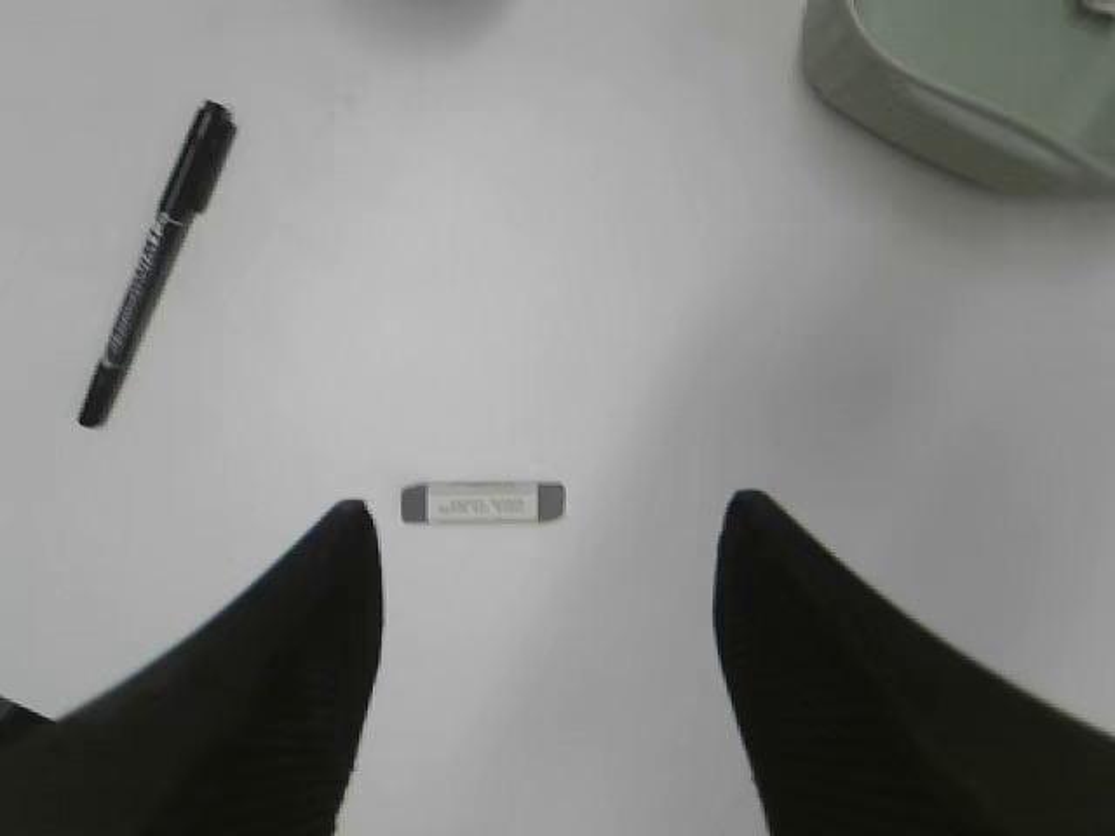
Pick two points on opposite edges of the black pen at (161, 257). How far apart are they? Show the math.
Physical span ~ 13.7 cm
Endpoints: (92, 425), (223, 107)
Apparent span = sqrt((223 - 92)**2 + (425 - 107)**2) = 344 px
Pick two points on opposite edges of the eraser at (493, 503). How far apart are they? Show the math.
Physical span ~ 6.6 cm
Endpoints: (401, 503), (565, 503)
Apparent span = 565 - 401 = 164 px
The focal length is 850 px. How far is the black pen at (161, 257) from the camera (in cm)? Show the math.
Distance from the camera = focal length * physical span / apparent span = 850 * 13.7 / 344 = 33.9 cm
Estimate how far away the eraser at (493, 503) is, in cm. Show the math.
Distance from the camera = focal length * physical span / apparent span = 850 * 6.6 / 164 = 34.2 cm
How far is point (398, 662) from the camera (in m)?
0.36
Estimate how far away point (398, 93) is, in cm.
33.8
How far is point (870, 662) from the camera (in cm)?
7.8
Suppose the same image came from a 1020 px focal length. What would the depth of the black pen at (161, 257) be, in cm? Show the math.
Distance from the camera = focal length * physical span / apparent span = 1020 * 13.7 / 344 = 40.6 cm
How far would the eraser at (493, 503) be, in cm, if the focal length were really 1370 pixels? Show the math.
Distance from the camera = focal length * physical span / apparent span = 1370 * 6.6 / 164 = 55.1 cm
